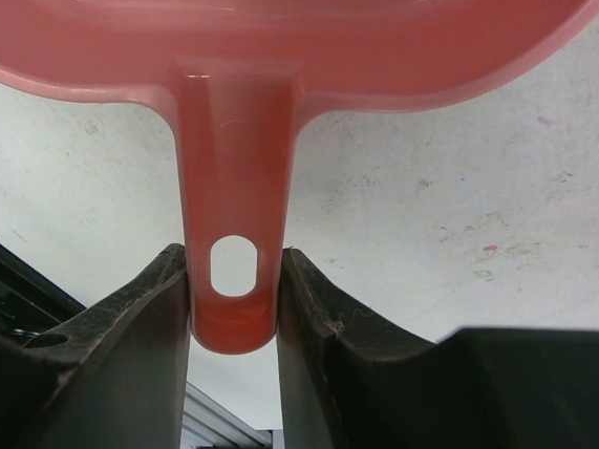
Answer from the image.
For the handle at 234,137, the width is 0.025 meters.
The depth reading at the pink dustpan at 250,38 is 0.108 meters.
